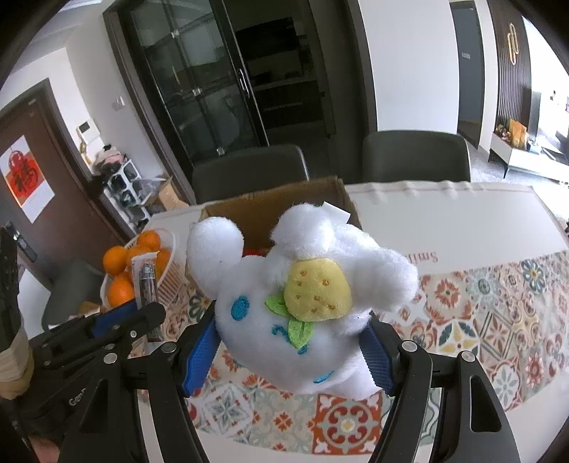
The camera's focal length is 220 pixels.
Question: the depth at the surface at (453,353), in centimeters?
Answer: 23.6 cm

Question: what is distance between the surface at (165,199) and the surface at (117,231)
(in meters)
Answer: 0.690 m

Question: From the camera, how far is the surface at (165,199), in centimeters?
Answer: 153.9 cm

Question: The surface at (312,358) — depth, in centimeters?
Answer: 8.2 cm

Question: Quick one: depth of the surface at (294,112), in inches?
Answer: 106.8 in

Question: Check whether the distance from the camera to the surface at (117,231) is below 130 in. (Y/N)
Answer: Y

